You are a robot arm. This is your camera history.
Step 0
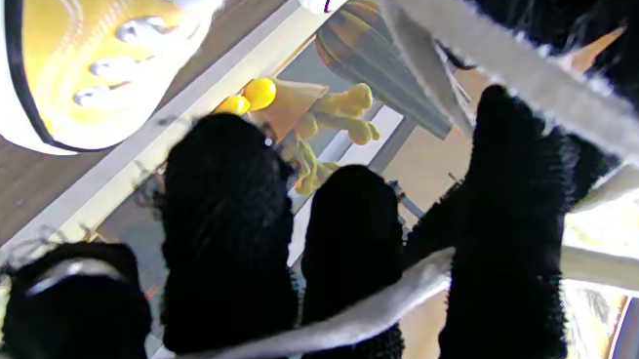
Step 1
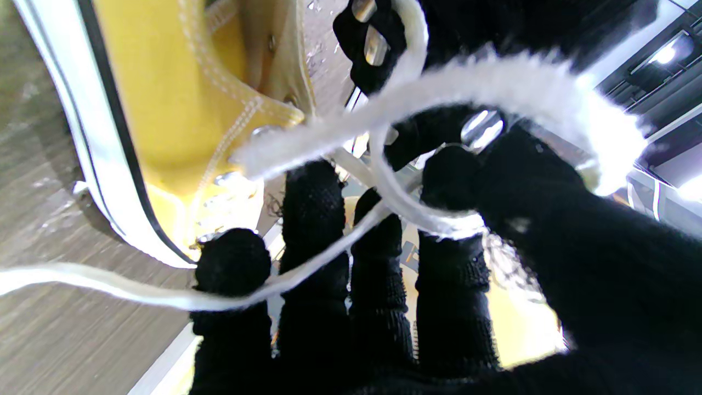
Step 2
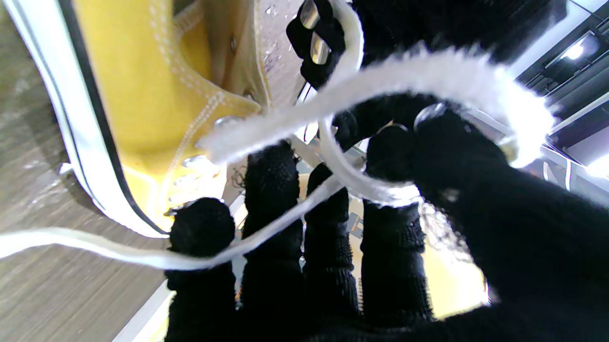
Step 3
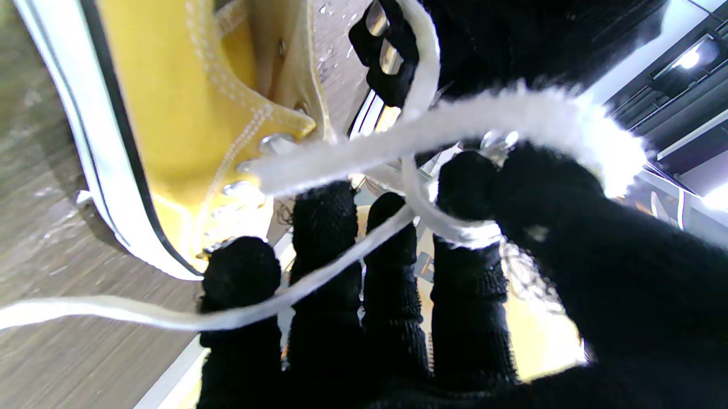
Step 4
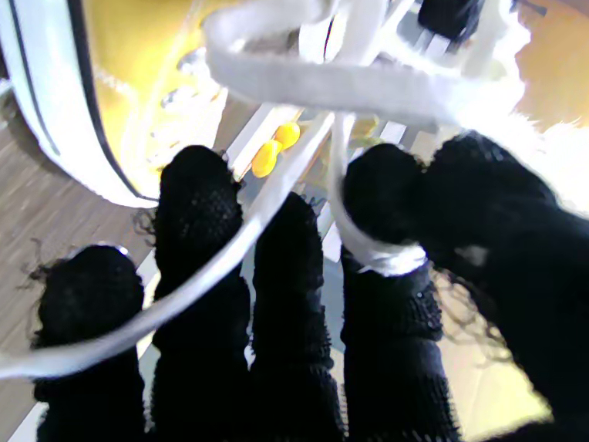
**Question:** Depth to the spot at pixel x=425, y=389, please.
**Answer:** 0.106 m

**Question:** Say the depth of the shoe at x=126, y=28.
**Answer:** 0.102 m

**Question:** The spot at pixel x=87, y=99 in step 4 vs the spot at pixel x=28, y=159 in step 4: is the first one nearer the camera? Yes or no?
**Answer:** Yes

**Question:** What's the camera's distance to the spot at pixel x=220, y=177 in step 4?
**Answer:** 0.100 m

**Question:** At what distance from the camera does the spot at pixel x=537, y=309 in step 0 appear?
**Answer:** 0.087 m

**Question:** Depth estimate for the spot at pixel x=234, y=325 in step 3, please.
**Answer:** 0.093 m

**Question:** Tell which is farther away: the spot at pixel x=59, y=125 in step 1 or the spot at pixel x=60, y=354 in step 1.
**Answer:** The spot at pixel x=60, y=354 in step 1

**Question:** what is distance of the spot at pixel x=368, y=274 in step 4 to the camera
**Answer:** 0.113 m

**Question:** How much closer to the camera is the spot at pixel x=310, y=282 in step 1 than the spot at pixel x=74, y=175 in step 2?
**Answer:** 0.030 m

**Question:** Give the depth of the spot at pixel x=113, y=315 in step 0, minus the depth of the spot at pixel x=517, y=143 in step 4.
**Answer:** -0.502 m

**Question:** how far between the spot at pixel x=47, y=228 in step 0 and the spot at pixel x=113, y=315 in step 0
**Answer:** 0.371 m

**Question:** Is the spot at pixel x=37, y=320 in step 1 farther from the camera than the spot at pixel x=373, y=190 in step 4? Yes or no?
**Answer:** Yes

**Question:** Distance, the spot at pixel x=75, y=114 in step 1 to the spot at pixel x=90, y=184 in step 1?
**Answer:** 0.037 m

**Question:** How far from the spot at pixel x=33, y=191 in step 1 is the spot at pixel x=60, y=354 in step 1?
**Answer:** 0.141 m

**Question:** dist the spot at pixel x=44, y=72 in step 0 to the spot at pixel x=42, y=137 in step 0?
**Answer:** 0.033 m

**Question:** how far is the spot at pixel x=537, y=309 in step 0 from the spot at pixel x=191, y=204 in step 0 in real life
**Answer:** 0.058 m

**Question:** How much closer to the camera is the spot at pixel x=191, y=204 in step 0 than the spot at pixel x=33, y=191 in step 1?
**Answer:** 0.024 m

